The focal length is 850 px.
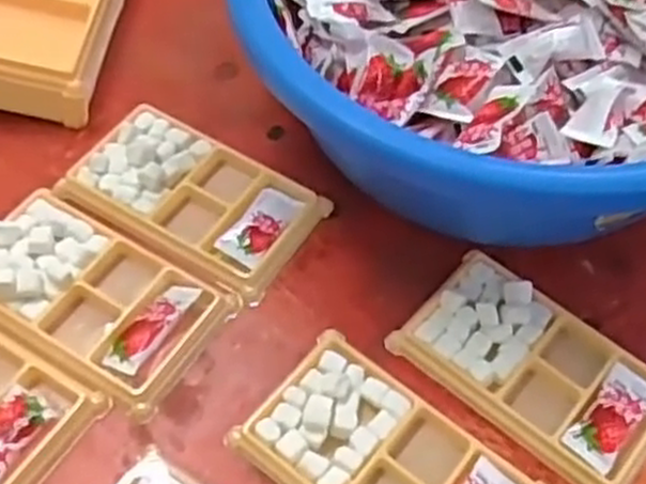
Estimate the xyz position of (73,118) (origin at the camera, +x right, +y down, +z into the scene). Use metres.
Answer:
(-0.151, -0.075, 0.528)

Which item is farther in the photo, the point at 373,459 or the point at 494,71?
the point at 494,71

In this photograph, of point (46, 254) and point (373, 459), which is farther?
point (46, 254)

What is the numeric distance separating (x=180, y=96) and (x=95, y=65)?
0.060 m

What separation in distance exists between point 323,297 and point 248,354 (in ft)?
0.167

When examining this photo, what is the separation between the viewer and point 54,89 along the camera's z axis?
1.663ft

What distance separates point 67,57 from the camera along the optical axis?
50.9 cm

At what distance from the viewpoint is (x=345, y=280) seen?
1.547 ft

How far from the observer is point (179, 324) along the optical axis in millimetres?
443

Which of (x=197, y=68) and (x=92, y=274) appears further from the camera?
(x=197, y=68)

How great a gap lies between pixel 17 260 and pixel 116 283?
5.3 centimetres

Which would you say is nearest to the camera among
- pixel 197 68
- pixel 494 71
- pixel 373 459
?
pixel 373 459

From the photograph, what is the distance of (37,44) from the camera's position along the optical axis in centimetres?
51.1

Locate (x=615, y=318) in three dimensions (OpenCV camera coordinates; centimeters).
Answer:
(16.1, 4.3, 46.0)

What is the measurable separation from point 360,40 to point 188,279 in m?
0.156

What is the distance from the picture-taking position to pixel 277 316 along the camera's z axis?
0.460 meters

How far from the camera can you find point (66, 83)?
504 mm

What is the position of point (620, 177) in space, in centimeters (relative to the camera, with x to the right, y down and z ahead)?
(13.7, -2.9, 38.3)

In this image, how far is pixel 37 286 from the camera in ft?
1.475

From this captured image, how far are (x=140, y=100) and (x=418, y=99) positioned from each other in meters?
0.198

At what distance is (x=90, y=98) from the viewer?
1.783ft

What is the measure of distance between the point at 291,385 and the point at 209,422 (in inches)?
1.73

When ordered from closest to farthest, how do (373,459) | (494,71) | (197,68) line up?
1. (373,459)
2. (494,71)
3. (197,68)
